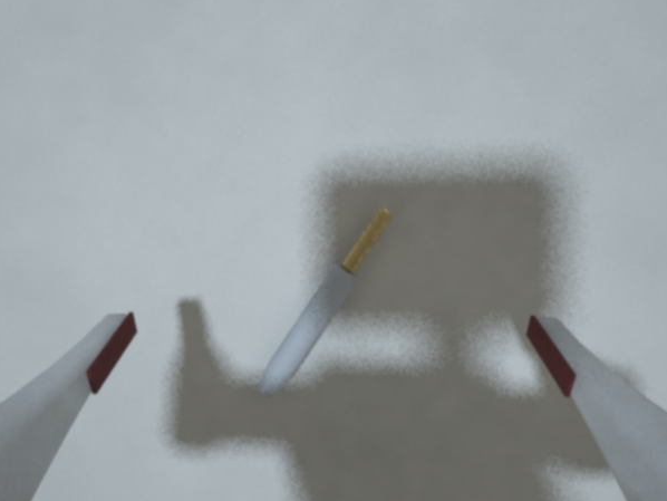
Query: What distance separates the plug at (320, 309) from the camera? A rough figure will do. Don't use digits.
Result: eleven centimetres
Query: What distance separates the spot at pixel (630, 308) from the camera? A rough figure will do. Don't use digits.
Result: eleven centimetres
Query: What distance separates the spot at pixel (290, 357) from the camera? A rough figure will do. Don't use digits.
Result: eleven centimetres
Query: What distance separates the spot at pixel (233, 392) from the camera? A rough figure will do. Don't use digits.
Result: twelve centimetres
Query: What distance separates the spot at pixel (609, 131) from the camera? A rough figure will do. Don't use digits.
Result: eleven centimetres
